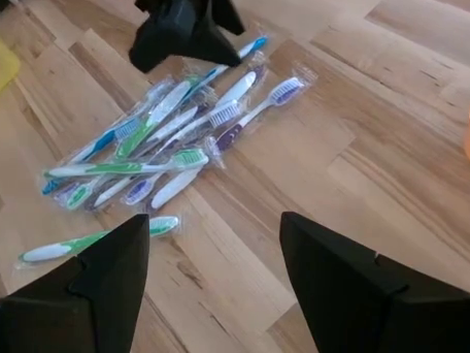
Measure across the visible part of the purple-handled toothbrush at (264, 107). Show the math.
Real size ≈ 9.5 cm
Edge pixels: (216, 146), (299, 80)
Apparent size = √((299 − 216)² + (146 − 80)²) = 106 px
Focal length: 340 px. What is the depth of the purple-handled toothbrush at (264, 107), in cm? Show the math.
Depth = focal length × real size / apparent size = 340 × 9.5 / 106 = 30.5 cm
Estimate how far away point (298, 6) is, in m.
0.339
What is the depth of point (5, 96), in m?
0.475
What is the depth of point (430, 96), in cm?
25.9
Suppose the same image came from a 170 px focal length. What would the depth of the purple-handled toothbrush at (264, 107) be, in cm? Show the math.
Depth = focal length × real size / apparent size = 170 × 9.5 / 106 = 15.2 cm
